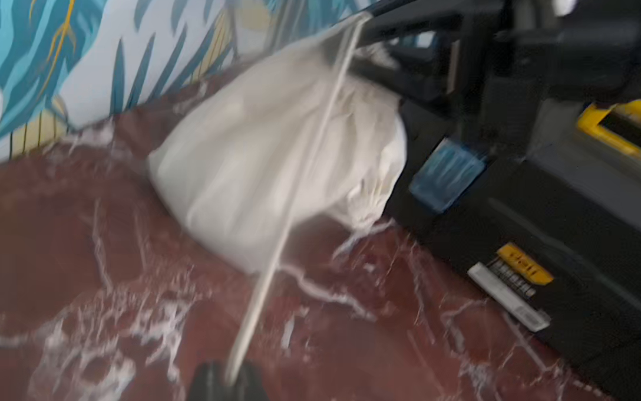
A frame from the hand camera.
Prompt: Depth ordering question: the point at 596,191 in front of the point at 407,232 relative to the camera? (Y/N)
Response: Y

Prompt: Looking at this photo, what's the depth of the point at 576,394?
Response: around 51.3 centimetres

Prompt: Roughly how far is the point at 407,232 from the point at 596,191 in the actual scene?
Response: around 19.5 centimetres

Prompt: If you measured from the camera, would the point at 483,65 or the point at 604,202 be closer?
Response: the point at 483,65

